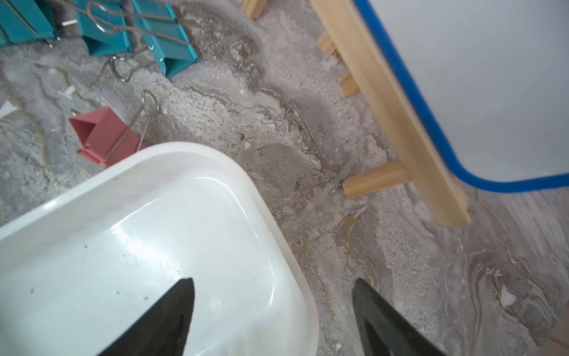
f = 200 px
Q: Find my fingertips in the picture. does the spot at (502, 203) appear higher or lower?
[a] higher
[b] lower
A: [a]
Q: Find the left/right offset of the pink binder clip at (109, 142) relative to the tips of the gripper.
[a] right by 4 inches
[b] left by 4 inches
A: [b]
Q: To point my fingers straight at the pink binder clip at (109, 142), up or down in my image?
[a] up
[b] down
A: [a]
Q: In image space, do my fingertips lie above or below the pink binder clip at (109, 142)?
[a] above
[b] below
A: [b]
